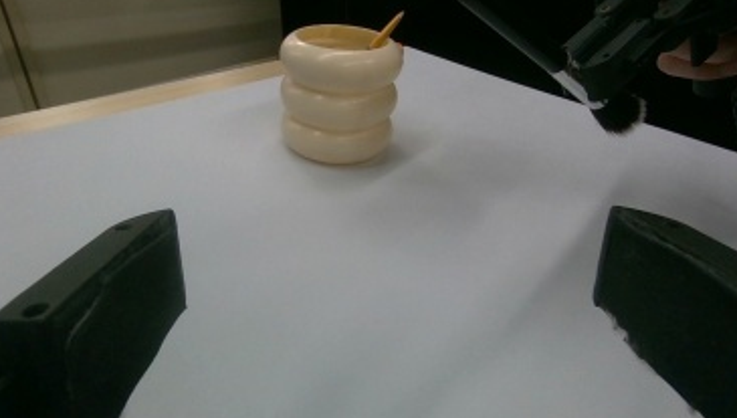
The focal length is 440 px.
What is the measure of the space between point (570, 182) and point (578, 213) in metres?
0.047

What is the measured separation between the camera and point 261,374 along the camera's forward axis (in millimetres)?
214

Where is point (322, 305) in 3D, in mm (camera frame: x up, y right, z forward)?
(-56, -27, 253)

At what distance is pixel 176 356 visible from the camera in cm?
21.6

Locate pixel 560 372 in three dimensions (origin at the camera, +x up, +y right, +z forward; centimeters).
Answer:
(-8.6, 10.0, 23.6)

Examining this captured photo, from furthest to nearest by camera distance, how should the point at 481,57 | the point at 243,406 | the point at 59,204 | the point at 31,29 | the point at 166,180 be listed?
1. the point at 31,29
2. the point at 481,57
3. the point at 166,180
4. the point at 59,204
5. the point at 243,406

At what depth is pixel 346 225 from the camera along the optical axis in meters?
0.317

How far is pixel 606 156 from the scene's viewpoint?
45.1 centimetres

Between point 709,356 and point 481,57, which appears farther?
point 481,57

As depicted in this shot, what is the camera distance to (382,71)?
34.4 cm

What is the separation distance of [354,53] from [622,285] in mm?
286

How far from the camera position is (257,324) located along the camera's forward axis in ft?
0.780

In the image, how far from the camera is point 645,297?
0.263ft

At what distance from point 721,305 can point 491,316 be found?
202 mm

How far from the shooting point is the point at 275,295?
0.256m

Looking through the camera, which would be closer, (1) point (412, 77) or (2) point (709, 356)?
(2) point (709, 356)

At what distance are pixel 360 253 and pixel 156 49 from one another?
1538 mm
